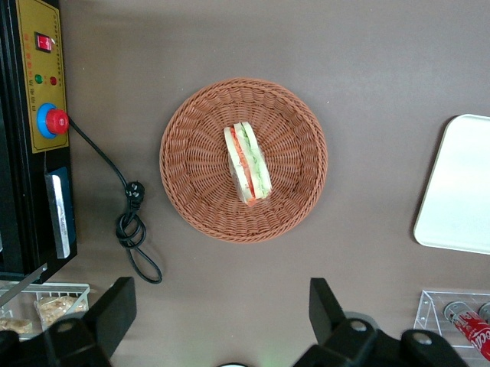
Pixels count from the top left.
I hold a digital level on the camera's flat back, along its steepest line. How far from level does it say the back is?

Approximately 14 deg

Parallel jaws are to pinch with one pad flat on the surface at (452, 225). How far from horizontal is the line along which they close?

Approximately 90 deg

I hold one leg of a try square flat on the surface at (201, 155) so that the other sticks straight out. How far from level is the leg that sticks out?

Approximately 86 deg

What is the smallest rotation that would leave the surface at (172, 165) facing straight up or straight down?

Approximately 58 deg

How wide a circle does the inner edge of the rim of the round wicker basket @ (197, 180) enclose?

Approximately 0.274 meters

